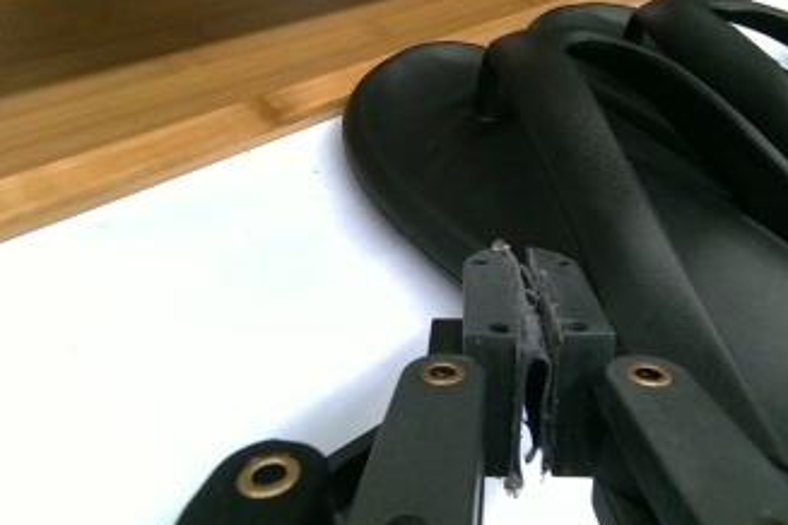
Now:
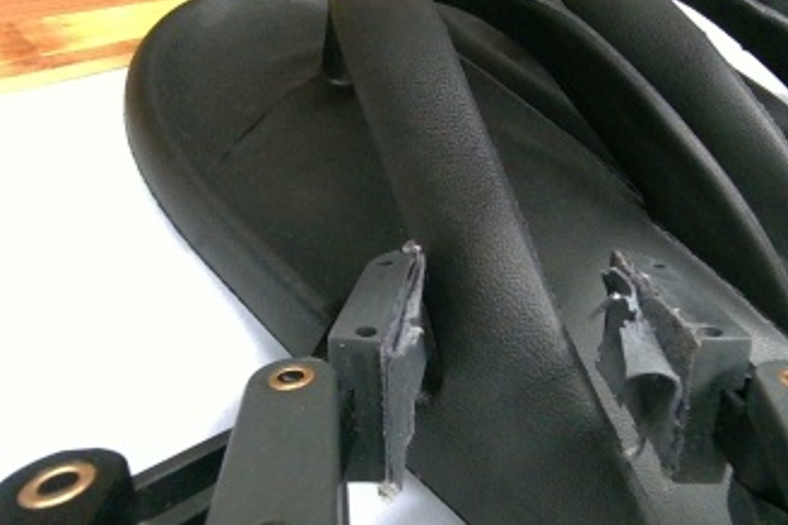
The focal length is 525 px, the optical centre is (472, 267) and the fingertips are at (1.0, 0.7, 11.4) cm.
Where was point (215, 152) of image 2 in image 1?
[415, 175]
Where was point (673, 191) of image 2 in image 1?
[756, 188]
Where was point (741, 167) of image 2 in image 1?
out of view
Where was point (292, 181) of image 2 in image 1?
[470, 194]
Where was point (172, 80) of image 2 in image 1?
[376, 126]
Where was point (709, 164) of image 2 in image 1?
[785, 166]
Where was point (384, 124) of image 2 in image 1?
[548, 149]
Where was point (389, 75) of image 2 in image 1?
[551, 116]
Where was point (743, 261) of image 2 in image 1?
out of view
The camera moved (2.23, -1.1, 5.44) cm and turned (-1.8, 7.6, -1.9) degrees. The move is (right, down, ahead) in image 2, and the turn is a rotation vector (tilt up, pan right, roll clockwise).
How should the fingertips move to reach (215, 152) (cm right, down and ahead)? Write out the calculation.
Match in image 1: (415, 175)
Lens distortion: small
Corrected for the turn = (415, 175) rotated by (1.8, -7.6, 1.9) degrees = (346, 152)
Disparity in x = 346 - 215 = 131 px
Pixels from centre = 346 - 472 = -126 px
Depth = (focal length * move right - pixels from centre * move ahead) / disparity = (525 * 2.23 - (-126) * 5.44) / 131 = (1170.75 - (-685.44)) / 131 = 1856.19 / 131 = 14.2 cm
Right of the camera = (x - centre x) * depth / focal length = (215 - 472) * 14.2 / 525 = -7.0 cm
Down from the camera = (y - centre y) * depth / focal length = (152 - 267) * 14.2 / 525 = -3.1 cm
From the fingertips = (right, down, depth) - fingertips = (-7.0, -3.1, 14.2) - (1.0, 0.7, 11.4) = (-8.0, -3.8, 2.8) cm
Would closing now pinch that exact spot? no
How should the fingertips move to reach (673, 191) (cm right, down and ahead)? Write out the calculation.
Match in image 1: (756, 188)
Lens distortion: small
Corrected for the turn = (756, 188) rotated by (1.8, -7.6, 1.9) degrees = (675, 184)
Disparity in y = 184 - 191 = -7 px, too small to triangulate
Depth by eye: about 16.5 cm
Right of the camera = (x - centre x) * depth / focal length = (673 - 472) * 16.5 / 525 = 6.3 cm
Down from the camera = (y - centre y) * depth / focal length = (191 - 267) * 16.5 / 525 = -2.4 cm
From the fingertips = (right, down, depth) - fingertips = (6.3, -2.4, 16.5) - (1.0, 0.7, 11.4) = (5.3, -3.1, 5.1) cm
Would closing now pinch that exact spot? no
